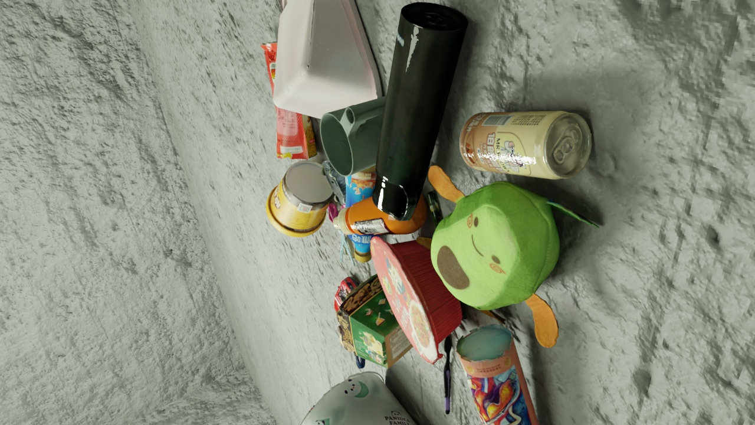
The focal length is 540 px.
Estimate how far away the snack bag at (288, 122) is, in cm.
98.1
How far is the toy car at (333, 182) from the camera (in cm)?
93.9
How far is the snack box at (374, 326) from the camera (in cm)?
92.2
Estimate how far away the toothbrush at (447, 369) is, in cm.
87.2
